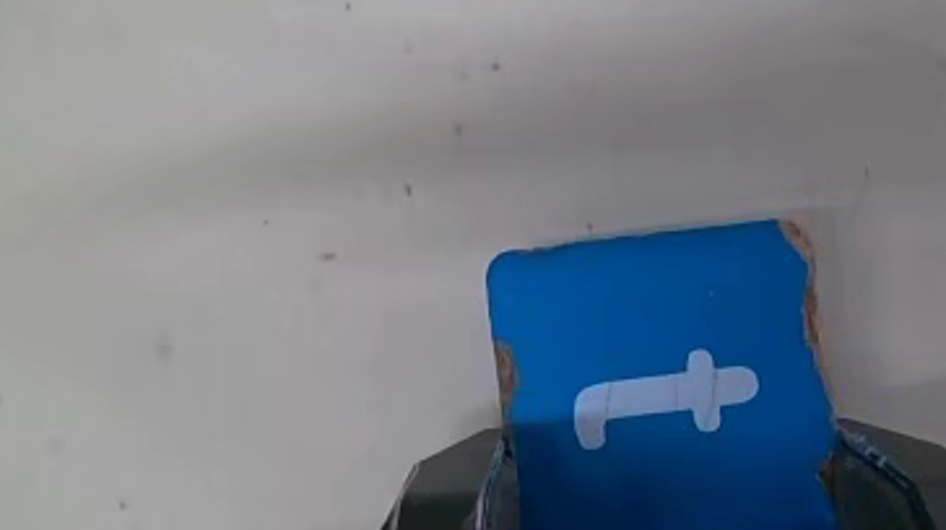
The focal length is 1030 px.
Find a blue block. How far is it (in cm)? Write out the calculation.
Location: (666, 411)
Edges: (505, 417), (822, 380)
Apparent span = √((822 − 505)² + (417 − 380)²) = 319 px
Actual span ≈ 3.0 cm
Depth = focal length × actual span / apparent span = 1030 × 3.0 / 319 = 9.7 cm
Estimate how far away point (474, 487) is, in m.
0.084
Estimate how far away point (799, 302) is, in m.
0.097
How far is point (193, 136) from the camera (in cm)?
11.2
